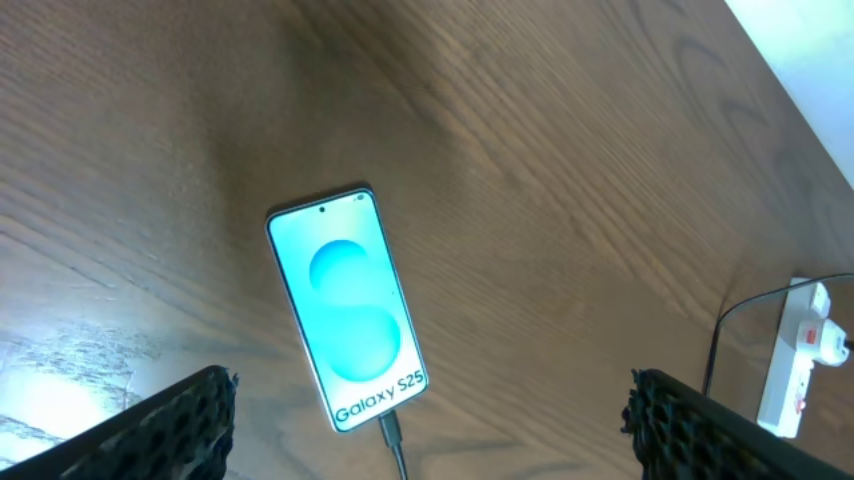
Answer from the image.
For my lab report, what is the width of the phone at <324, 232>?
69 mm.
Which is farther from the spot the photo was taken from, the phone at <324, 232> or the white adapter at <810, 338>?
The white adapter.
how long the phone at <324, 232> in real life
145 mm.
